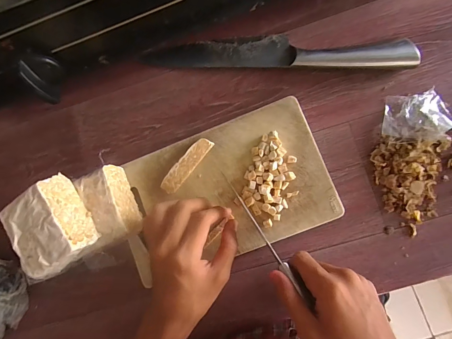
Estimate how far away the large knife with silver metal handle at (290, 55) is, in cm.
32.5
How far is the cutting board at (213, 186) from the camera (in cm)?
31.6
